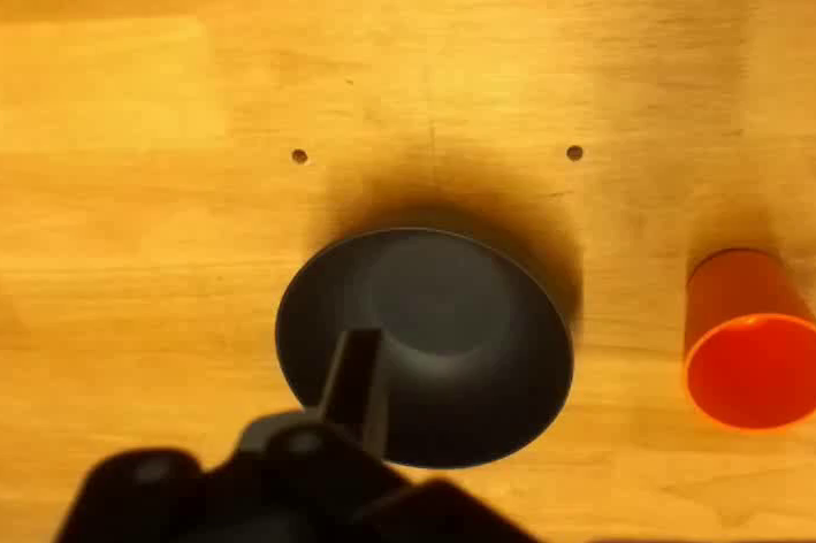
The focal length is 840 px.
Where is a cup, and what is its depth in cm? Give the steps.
Position in the image: (759, 349)
Endpoints: (760, 252), (760, 430)
Size in pixels = 430 - 252 = 178 px
True size ~ 9.9 cm
Distance = focal length * true size / size in pixels = 840 * 9.9 / 178 = 46.7 cm
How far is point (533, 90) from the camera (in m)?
0.458
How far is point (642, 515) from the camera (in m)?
0.615
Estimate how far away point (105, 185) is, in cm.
52.8
